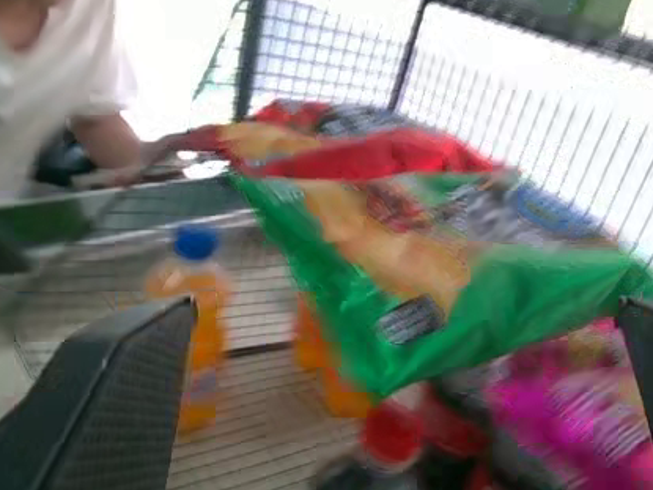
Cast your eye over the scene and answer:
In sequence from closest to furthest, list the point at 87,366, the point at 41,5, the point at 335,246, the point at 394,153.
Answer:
the point at 87,366 < the point at 335,246 < the point at 394,153 < the point at 41,5

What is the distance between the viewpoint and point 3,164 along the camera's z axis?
2.954ft

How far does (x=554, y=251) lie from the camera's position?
26.4cm

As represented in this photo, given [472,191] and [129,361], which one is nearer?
[129,361]

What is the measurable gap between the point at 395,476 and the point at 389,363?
0.12m

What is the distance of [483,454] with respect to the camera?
0.36 meters

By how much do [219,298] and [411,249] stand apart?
21.6cm

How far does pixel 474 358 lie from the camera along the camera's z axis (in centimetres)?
21.0

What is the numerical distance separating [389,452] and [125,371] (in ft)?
0.75

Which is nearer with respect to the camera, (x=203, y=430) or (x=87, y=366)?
(x=87, y=366)

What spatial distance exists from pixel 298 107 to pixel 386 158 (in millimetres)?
114

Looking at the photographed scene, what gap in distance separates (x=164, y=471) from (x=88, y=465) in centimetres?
2.3

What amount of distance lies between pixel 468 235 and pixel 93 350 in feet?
0.69

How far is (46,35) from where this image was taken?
2.697ft

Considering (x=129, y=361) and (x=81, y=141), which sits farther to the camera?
(x=81, y=141)

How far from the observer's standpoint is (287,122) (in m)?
0.42

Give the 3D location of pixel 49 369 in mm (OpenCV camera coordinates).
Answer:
(-31, 14, 72)

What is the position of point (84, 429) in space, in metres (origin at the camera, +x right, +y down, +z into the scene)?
(-0.025, 0.019, 0.064)

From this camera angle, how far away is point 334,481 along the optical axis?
0.30 meters

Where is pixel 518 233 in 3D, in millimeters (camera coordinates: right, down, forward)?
(87, -5, 276)

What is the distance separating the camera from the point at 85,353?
0.242ft

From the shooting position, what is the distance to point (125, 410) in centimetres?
7.4

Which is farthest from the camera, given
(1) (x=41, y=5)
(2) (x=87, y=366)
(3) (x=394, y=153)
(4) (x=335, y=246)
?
(1) (x=41, y=5)
